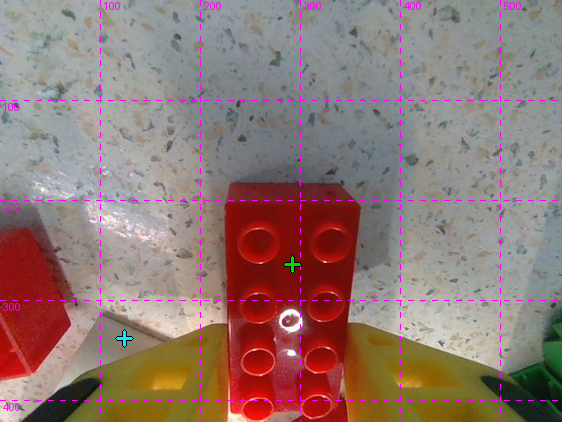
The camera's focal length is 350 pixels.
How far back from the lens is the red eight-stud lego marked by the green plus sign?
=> 8.2 centimeters.
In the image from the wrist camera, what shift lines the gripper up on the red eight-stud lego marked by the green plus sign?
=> Right by 0.1 centimeters and up by 2.5 centimeters.
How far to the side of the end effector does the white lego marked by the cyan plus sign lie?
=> Left by 4.9 centimeters.
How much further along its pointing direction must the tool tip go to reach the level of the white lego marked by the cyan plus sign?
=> 0.8 centimeters.
